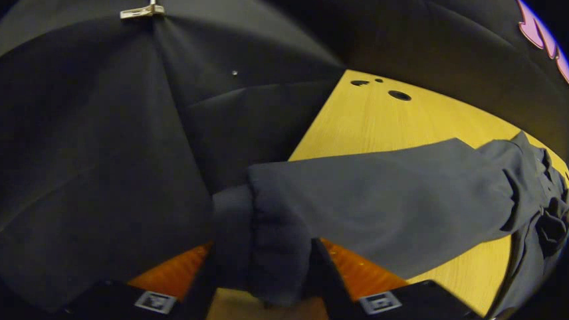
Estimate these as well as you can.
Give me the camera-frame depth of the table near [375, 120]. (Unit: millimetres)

The camera is 317 millimetres from the table near [375, 120].

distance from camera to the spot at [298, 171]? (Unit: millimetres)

About 194 millimetres.

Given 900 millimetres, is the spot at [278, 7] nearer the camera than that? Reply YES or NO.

YES

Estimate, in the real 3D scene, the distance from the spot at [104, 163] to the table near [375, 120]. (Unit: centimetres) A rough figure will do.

50 centimetres

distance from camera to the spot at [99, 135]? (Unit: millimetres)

I'd say 279 millimetres.

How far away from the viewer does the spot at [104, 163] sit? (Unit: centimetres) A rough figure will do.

Maybe 30 centimetres.

